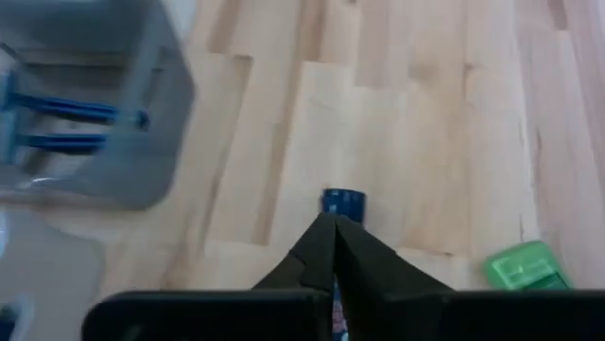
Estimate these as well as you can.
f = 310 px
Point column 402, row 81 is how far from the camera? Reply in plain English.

That's 247mm.

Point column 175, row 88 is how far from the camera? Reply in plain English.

That's 214mm.

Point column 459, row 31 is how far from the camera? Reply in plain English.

That's 263mm.

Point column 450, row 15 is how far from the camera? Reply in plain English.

That's 270mm.

